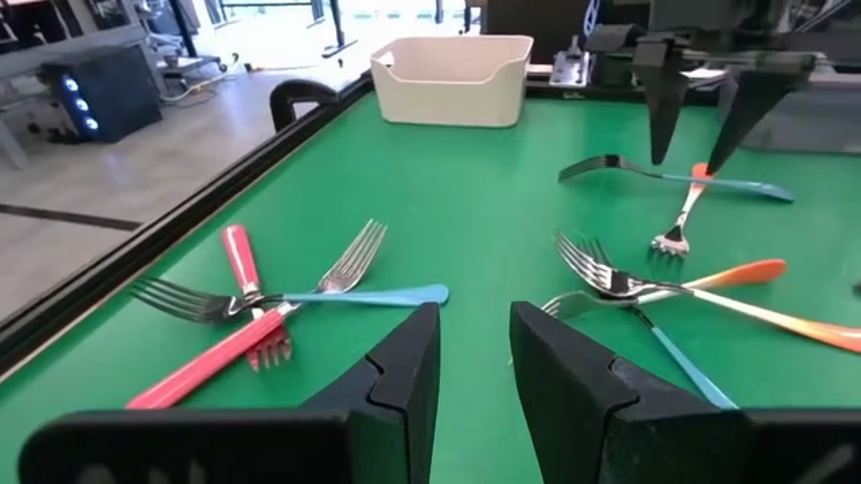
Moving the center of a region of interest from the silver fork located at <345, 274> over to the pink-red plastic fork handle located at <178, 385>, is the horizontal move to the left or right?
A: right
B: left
B
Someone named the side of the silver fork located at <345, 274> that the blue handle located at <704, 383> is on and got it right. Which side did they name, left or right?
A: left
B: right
B
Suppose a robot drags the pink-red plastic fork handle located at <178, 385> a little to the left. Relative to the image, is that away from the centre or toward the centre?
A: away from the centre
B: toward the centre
A
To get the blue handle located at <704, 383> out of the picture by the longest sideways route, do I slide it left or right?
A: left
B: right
A
